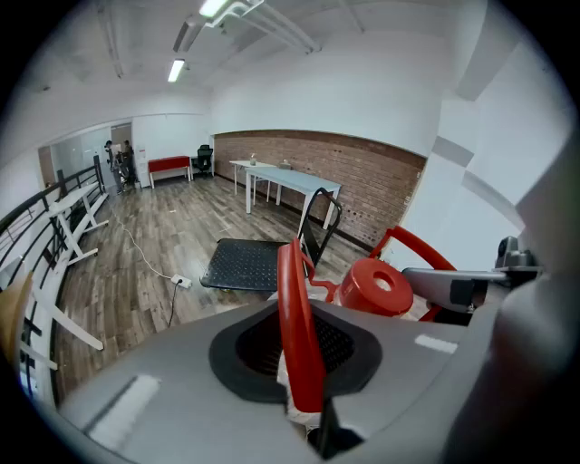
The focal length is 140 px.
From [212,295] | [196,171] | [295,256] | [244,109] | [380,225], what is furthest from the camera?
[196,171]

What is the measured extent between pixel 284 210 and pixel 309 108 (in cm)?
173.1

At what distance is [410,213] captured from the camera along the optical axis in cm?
118.8

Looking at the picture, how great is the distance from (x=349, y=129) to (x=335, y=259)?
1631 mm

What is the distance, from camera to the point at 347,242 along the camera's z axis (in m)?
1.939

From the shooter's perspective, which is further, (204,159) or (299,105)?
(204,159)

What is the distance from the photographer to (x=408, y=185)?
1244 mm

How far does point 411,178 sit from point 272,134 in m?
2.393

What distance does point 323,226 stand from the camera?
7.068 ft

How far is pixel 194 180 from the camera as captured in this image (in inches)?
137.32

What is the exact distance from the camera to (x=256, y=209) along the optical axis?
2.373 m

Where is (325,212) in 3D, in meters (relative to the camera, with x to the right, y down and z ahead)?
(0.571, -0.306, 2.115)

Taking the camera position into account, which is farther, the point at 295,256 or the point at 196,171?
the point at 196,171

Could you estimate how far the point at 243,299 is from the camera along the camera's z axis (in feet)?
3.283

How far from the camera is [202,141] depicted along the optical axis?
3529 mm

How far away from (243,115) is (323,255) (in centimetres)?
333.1

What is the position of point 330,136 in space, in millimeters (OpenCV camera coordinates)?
(567, -1340, 1643)

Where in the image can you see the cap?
(375, 288)
